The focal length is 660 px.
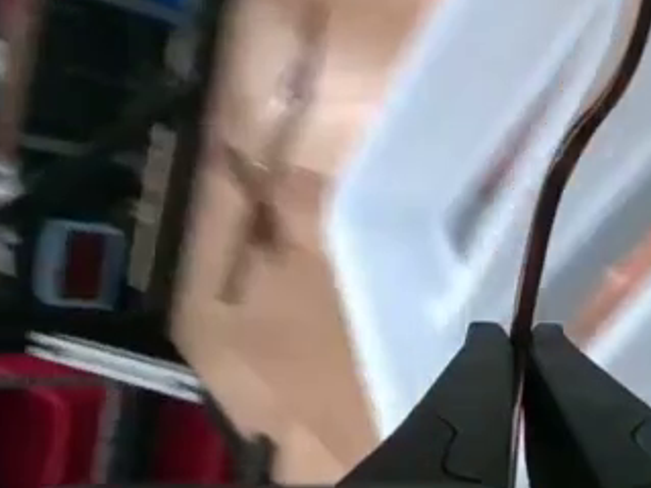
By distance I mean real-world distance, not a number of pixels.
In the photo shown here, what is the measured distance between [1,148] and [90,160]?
2.13 m

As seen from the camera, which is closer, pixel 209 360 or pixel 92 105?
pixel 209 360

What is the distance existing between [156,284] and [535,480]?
598mm

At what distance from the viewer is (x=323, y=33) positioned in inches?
16.50

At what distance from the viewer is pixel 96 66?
11.743ft

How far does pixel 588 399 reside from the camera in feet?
0.24

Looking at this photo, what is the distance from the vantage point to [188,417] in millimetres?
756

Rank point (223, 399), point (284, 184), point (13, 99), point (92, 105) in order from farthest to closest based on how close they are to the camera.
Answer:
1. point (92, 105)
2. point (13, 99)
3. point (223, 399)
4. point (284, 184)

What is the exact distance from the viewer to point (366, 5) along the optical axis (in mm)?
371

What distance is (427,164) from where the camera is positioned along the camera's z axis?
255 millimetres

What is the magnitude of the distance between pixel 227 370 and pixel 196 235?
15.4 centimetres

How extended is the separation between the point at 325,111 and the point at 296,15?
99mm

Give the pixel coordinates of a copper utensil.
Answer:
(582, 131)

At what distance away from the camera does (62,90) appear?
3.57 meters

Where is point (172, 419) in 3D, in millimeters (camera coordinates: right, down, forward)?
(-151, 178, 714)

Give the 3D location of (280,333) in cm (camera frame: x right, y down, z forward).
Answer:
(-2.6, 5.6, 42.6)

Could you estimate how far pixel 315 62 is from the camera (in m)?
0.43

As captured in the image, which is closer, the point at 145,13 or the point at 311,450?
the point at 311,450
